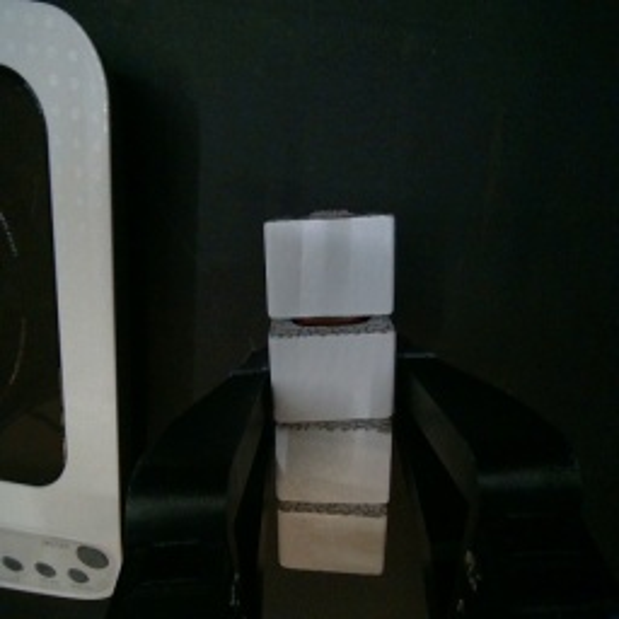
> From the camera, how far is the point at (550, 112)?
13 cm
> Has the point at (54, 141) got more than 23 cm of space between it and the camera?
no
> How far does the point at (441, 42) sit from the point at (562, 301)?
8 cm
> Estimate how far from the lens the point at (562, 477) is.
7 cm
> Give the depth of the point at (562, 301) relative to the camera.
14 cm
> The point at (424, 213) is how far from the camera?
14 cm
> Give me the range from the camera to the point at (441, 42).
13 cm
